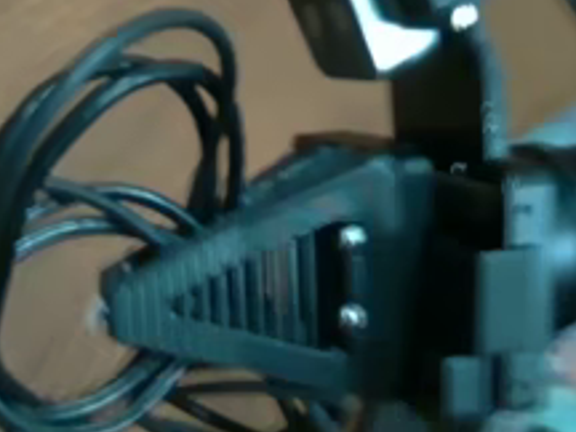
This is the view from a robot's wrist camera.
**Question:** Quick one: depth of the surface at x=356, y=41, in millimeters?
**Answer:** Close to 235mm.

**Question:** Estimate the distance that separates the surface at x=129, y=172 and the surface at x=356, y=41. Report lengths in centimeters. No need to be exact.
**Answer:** It's about 37cm.

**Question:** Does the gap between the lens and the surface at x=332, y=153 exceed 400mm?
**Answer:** No.

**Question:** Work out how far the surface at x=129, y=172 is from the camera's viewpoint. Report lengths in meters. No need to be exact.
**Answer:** 0.59m from the camera.

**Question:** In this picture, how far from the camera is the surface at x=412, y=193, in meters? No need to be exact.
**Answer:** Roughly 0.23m.

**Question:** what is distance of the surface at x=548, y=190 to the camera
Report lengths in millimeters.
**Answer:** The depth is 213mm.

